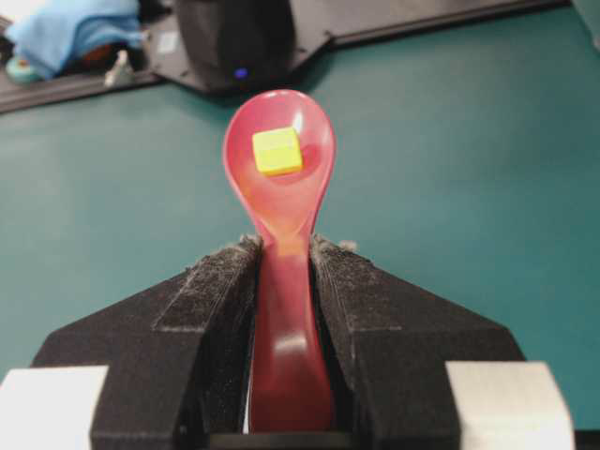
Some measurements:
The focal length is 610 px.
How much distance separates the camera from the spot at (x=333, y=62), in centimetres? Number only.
65.8
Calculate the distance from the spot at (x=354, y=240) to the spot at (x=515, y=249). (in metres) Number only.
0.123
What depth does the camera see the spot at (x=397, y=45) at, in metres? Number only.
0.661
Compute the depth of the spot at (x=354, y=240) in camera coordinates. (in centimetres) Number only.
49.2
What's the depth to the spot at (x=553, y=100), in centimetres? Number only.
56.8
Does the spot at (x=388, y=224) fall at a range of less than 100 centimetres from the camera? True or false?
true
